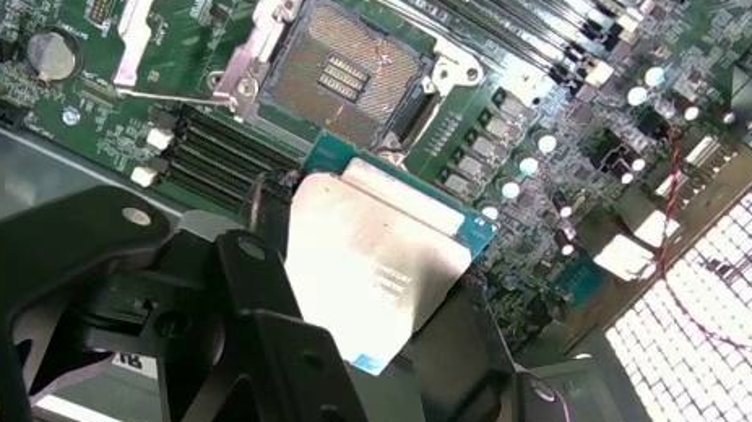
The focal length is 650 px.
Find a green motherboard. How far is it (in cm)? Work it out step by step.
Location: (517, 57)
Opposite edges: (23, 126), (728, 126)
Apparent span = 728 - 23 = 705 px
Actual span: about 31.6 cm
Distance = focal length * actual span / apparent span = 650 * 31.6 / 705 = 29.1 cm
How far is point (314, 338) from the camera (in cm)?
9.2
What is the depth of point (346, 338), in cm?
16.0
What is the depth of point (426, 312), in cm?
15.5
